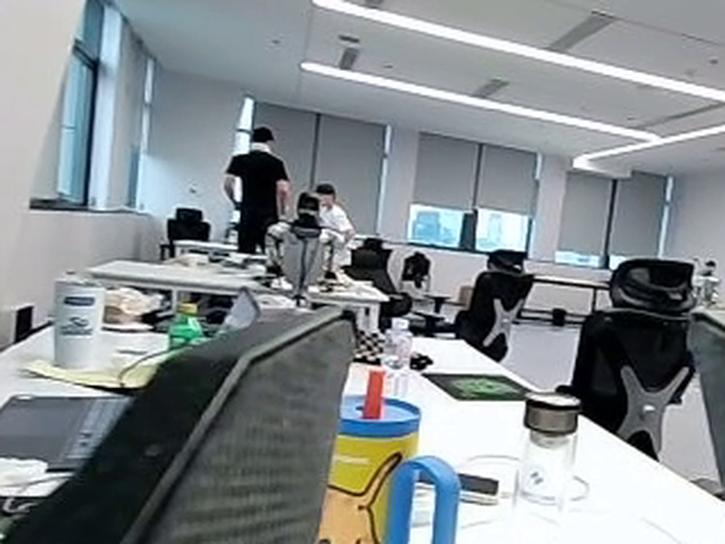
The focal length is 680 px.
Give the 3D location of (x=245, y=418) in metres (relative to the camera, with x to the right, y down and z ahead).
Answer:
(-0.011, 0.015, 0.074)

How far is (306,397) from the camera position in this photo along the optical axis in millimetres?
89

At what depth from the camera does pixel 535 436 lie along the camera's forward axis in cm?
71.2

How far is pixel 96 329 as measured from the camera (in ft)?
4.922

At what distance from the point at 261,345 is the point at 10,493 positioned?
87.7 cm

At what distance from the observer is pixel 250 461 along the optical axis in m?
0.075

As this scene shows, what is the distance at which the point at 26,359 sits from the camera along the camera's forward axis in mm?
1523

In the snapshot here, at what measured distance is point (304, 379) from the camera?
8.8 centimetres

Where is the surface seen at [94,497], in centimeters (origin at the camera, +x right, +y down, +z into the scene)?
(-2.2, 1.9, 6.4)

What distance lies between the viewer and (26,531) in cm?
6.2

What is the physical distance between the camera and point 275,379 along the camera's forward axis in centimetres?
8.0

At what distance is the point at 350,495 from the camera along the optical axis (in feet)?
1.681

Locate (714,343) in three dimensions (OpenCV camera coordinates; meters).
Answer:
(0.044, 0.009, 0.080)
